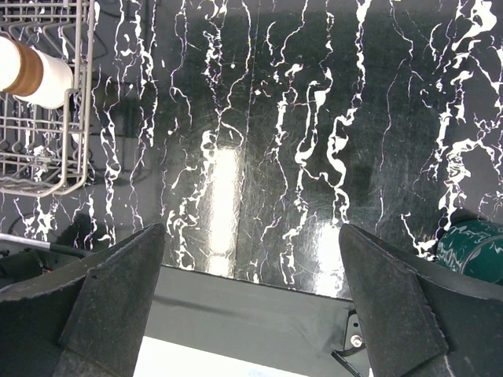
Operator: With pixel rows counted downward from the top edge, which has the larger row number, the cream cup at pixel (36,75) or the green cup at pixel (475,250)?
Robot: the green cup
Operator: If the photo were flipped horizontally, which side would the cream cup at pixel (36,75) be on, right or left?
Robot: right
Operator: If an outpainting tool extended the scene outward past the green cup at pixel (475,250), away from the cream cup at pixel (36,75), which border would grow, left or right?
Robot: right
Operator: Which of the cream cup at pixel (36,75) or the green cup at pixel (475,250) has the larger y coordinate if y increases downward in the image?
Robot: the green cup
